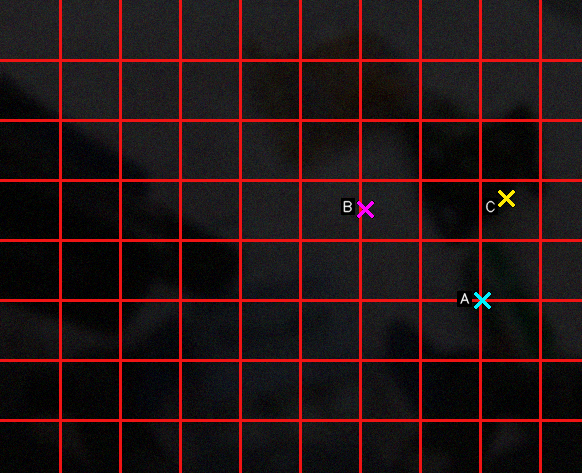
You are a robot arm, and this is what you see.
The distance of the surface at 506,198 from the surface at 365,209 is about 6.6 cm.
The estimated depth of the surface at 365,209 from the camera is 21.6 cm.
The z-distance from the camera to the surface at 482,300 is 18.1 cm.
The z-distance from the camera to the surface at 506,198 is 20.3 cm.
